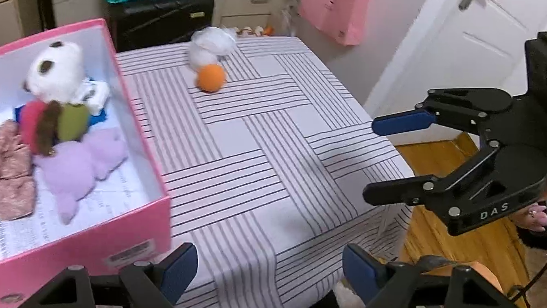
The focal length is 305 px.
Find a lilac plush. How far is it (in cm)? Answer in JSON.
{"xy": [80, 166], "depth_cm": 27.6}
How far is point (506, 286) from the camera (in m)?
1.166
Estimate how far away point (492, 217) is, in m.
0.143
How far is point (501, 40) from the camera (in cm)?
95.7
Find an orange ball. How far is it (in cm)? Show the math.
Position in the image: (211, 77)
Endpoints: (196, 78), (226, 78)
Size in the image = 226 - 196 = 30 px
True size ≈ 4.3 cm
Distance from the camera = focal length * true size / size in the image = 305 * 4.3 / 30 = 43.7 cm
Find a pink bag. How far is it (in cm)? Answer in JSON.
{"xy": [335, 3], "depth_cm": 96.6}
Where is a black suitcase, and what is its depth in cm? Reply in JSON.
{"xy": [162, 15], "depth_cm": 82.9}
